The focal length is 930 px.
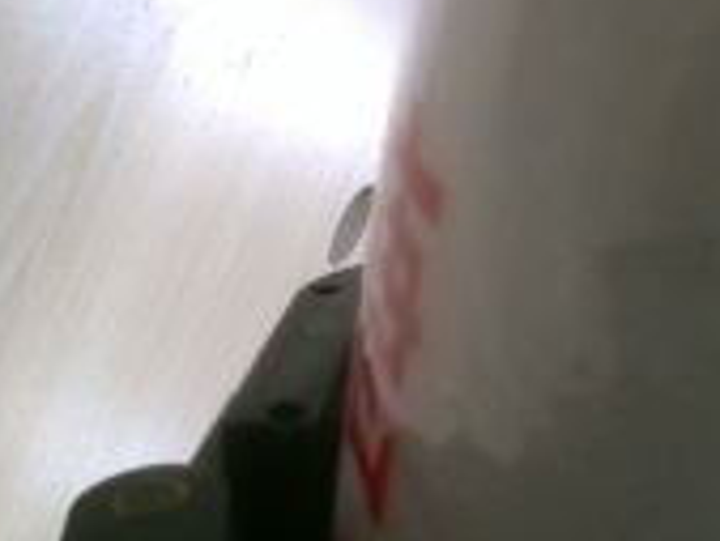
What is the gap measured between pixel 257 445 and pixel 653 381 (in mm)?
41

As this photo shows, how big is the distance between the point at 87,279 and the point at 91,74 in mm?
73

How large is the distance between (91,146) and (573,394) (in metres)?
0.247

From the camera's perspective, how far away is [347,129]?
369mm

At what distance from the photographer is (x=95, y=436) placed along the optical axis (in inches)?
13.84

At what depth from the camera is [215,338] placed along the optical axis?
358 millimetres

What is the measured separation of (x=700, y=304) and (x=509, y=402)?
0.014m

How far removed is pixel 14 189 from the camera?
0.859 ft

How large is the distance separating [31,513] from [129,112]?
0.481 ft

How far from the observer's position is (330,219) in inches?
14.76

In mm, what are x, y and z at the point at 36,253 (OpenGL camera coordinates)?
(-91, 5, -283)

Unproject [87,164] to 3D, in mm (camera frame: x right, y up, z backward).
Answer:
(-77, 31, -283)

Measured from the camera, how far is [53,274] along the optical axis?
0.969 ft

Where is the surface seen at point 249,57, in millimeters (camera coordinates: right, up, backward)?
(-36, 73, -326)

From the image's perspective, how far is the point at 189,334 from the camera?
1.162 feet

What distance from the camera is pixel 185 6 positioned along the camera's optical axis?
0.289 metres

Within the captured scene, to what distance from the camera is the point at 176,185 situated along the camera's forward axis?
32.5 cm
